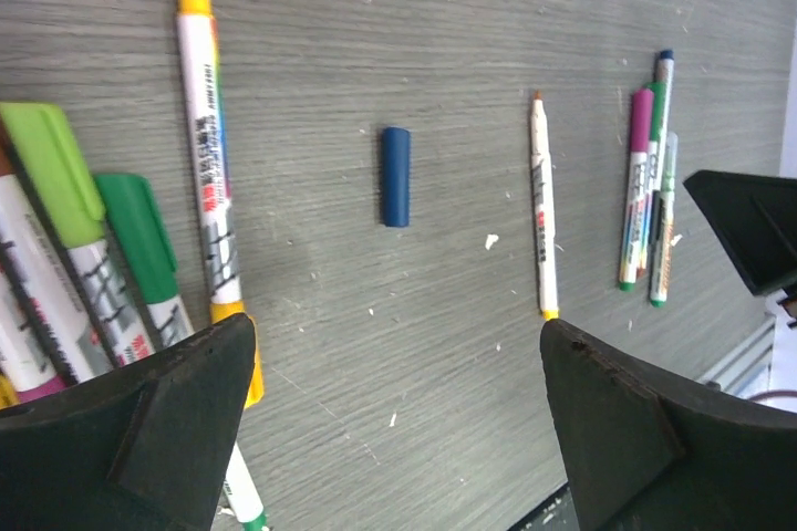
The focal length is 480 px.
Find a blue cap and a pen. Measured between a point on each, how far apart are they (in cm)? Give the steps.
Blue cap: at (395, 137), depth ≈ 19.9 cm
Pen: at (37, 122), depth ≈ 12.4 cm
Gap in the image plane ≈ 9.4 cm
Depth gap = 19.9 - 12.4 = 7.5 cm
Distance = √(gap in the image plane² + depth gap²) = √(9.4² + 7.5²) = 12.0 cm
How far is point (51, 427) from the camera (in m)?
0.063
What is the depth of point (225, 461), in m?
0.124
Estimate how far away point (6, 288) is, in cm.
12.7
